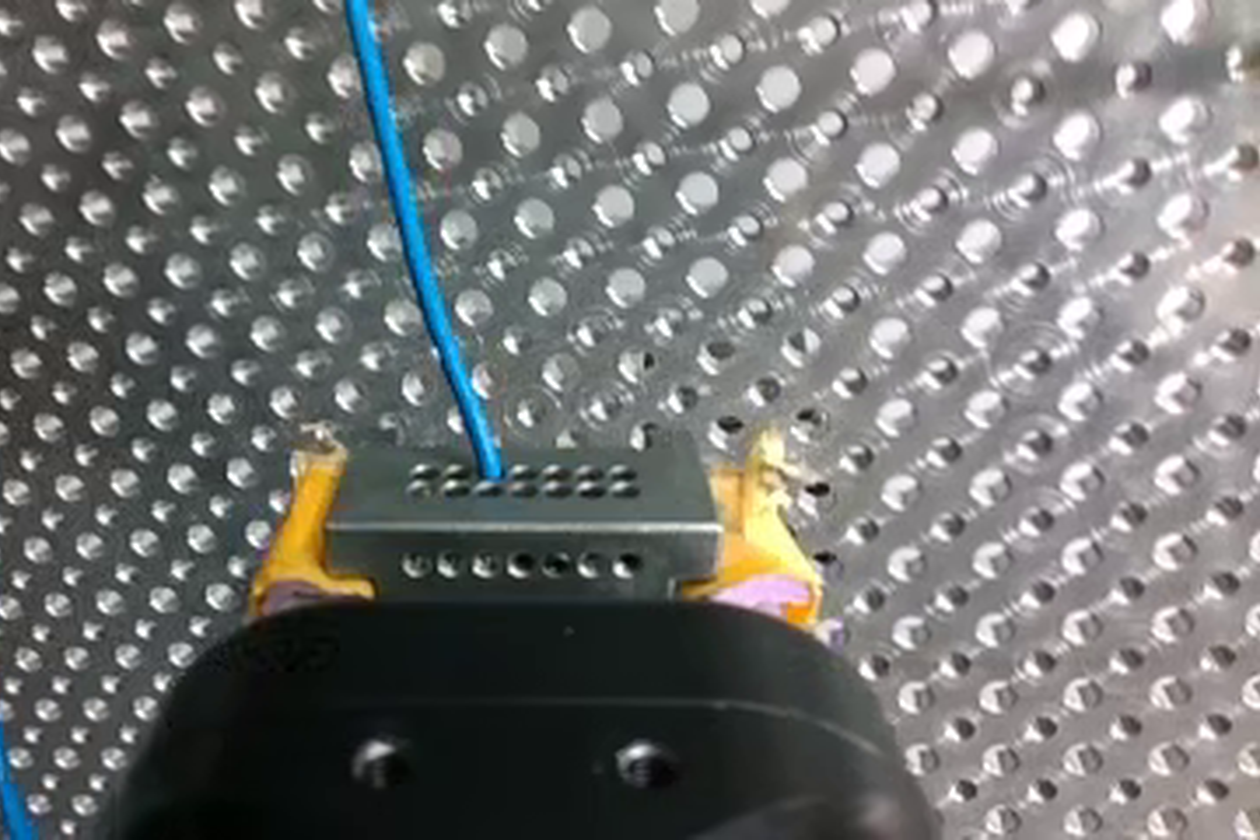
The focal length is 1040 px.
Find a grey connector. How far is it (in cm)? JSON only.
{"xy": [516, 533], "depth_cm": 11.3}
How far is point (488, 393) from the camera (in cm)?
27.9
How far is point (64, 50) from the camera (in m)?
0.274
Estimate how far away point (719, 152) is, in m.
0.243
